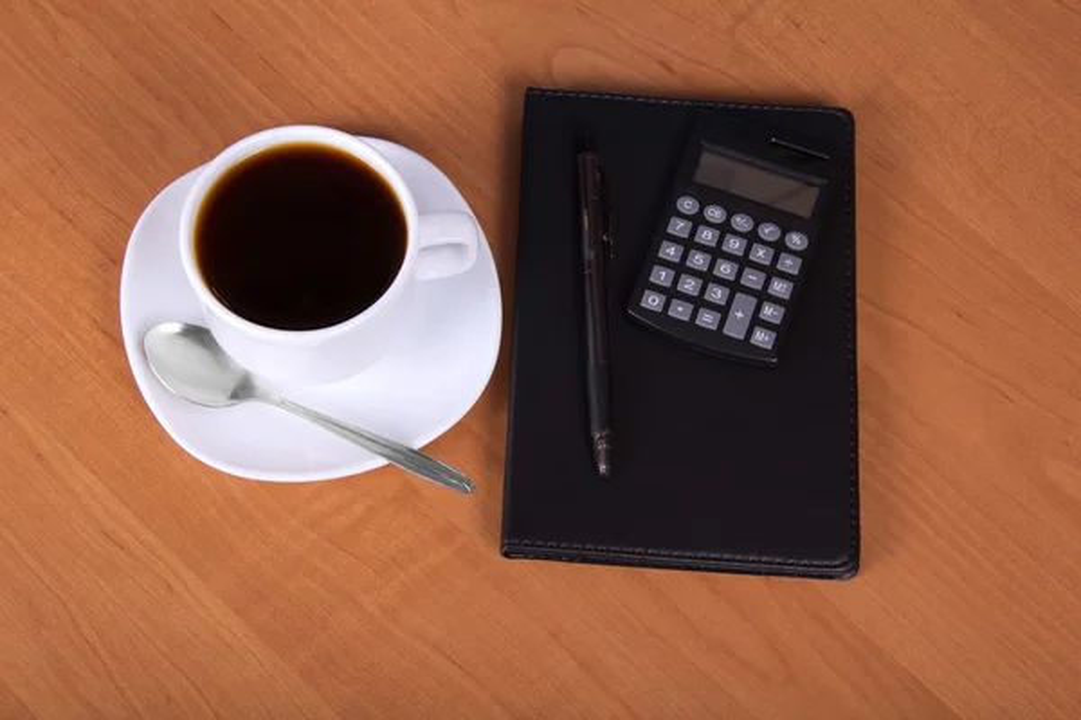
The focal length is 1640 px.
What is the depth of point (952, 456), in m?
0.70
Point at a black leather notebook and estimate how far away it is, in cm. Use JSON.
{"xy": [665, 391], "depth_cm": 69.1}
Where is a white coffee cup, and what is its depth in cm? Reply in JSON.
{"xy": [357, 332], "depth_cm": 61.5}
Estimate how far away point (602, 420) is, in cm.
67.8
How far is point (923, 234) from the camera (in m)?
0.72
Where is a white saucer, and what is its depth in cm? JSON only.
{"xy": [363, 398], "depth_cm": 67.0}
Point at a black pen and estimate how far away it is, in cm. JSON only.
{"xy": [597, 306], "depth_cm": 69.2}
